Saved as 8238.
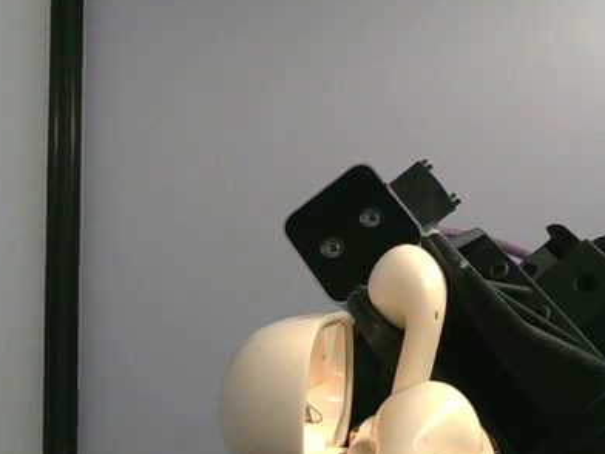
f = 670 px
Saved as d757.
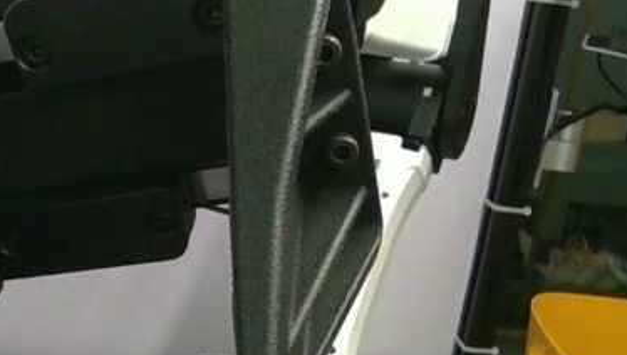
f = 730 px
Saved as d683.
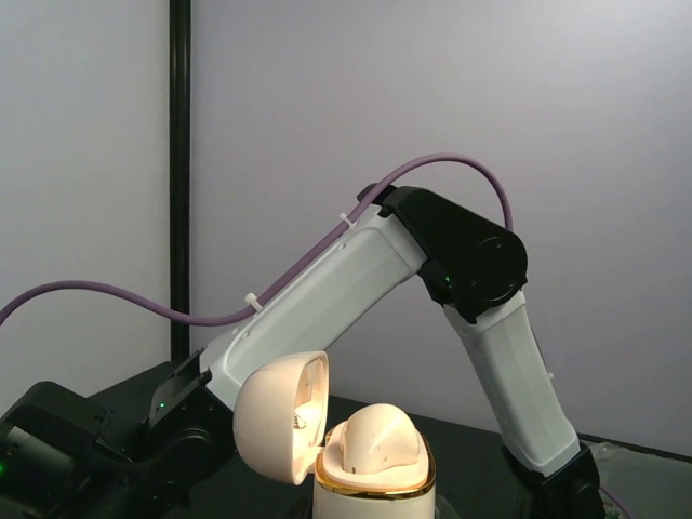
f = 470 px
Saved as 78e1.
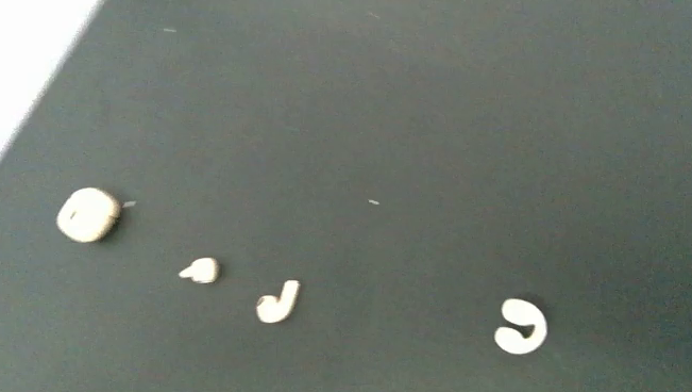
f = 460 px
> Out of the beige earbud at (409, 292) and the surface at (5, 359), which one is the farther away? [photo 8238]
The surface at (5, 359).
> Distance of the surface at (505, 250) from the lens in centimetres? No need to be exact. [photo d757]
Around 80 cm.
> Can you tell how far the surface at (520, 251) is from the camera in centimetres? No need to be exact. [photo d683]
Around 35 cm.
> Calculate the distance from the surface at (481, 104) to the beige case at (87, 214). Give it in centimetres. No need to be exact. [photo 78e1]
Around 35 cm.
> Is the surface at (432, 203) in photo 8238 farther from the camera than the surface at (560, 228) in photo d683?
No.
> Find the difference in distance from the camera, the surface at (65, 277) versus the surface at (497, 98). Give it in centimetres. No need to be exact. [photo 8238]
Around 20 cm.
